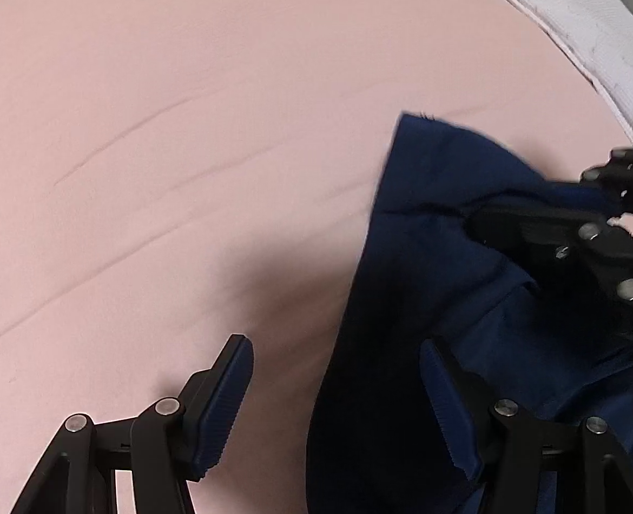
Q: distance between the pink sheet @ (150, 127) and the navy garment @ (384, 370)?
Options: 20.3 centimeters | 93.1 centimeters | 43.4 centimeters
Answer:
20.3 centimeters
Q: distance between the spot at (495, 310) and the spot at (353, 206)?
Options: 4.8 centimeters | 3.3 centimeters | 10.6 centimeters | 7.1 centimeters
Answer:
10.6 centimeters
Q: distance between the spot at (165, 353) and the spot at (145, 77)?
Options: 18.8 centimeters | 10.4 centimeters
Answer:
18.8 centimeters
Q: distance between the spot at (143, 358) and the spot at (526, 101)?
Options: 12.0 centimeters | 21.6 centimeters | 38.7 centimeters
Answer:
38.7 centimeters
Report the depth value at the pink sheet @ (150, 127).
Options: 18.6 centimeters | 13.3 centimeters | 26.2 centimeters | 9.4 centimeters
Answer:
18.6 centimeters
